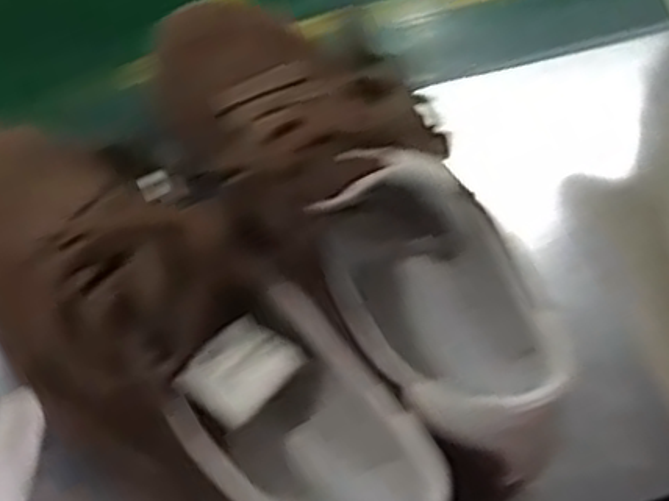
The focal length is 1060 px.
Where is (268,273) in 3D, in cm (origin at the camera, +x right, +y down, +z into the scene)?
(-2.7, 0.9, 42.5)

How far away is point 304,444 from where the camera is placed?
459 millimetres

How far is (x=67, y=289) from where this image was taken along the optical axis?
413mm

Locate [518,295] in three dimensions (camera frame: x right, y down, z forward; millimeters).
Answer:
(77, 19, 452)

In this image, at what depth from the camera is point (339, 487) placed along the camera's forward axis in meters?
0.46

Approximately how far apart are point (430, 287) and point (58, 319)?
0.587 feet

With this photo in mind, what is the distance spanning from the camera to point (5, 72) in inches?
31.94

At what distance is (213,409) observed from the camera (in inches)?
16.29

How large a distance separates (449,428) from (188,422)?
0.340 feet

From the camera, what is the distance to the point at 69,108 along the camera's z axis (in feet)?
2.66

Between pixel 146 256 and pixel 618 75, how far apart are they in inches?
19.95

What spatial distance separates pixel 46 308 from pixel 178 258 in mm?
59

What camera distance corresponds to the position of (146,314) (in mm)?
409

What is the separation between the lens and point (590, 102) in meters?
0.85

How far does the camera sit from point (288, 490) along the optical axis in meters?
0.46

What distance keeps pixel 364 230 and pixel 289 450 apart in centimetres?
10.1

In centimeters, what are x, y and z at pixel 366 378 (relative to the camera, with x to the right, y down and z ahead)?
(1.3, 5.1, 42.6)
